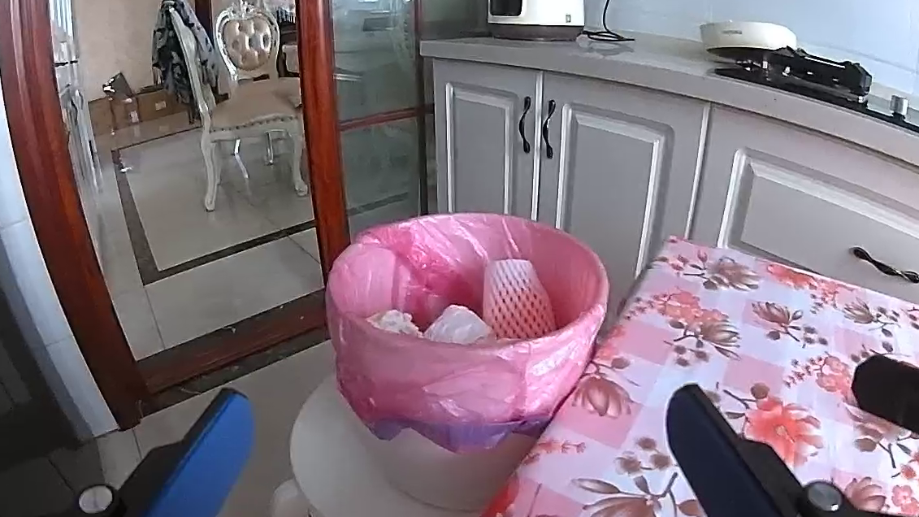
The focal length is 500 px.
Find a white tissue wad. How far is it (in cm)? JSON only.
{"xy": [460, 324], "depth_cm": 45.7}
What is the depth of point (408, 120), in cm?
151.0
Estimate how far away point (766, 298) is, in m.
0.499
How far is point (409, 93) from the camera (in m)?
1.488
